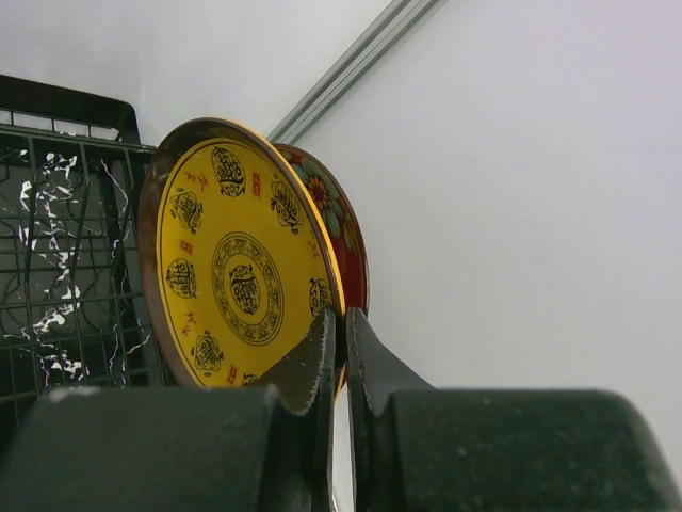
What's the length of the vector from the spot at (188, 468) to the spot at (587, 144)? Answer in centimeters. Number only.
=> 40.3
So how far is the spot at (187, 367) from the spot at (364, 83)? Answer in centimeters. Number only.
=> 41.7
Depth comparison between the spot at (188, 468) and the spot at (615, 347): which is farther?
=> spot at (615, 347)
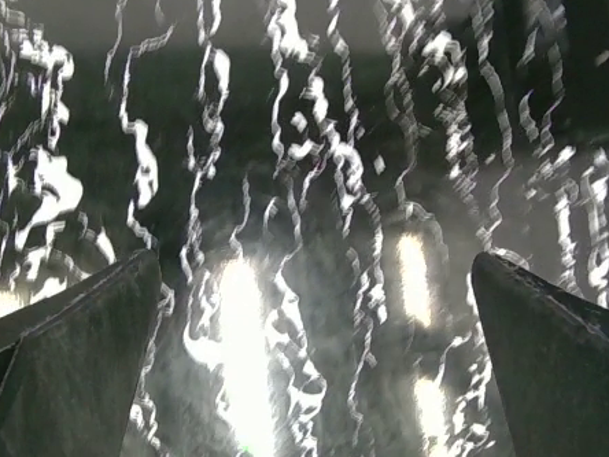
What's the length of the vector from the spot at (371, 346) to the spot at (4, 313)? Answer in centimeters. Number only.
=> 23.7
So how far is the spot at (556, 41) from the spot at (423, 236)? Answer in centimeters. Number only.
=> 22.6
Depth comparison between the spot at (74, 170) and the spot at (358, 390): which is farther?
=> spot at (358, 390)
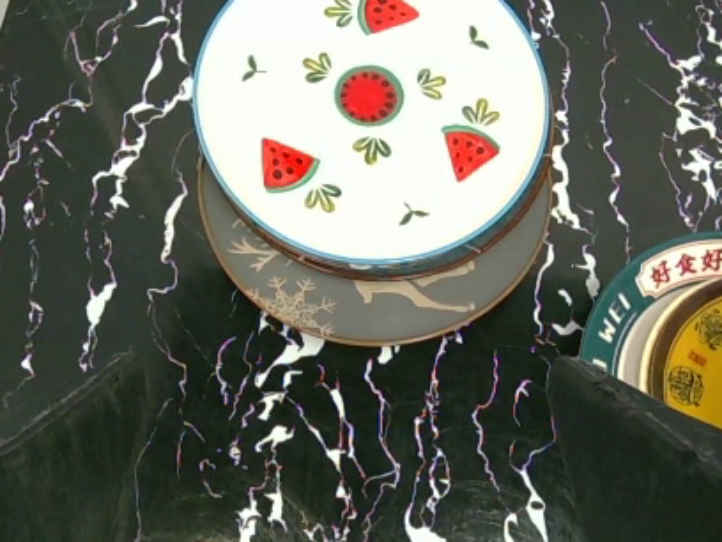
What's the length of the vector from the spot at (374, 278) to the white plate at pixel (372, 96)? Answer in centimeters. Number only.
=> 11.1
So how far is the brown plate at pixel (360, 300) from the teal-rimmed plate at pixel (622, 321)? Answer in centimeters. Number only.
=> 15.5
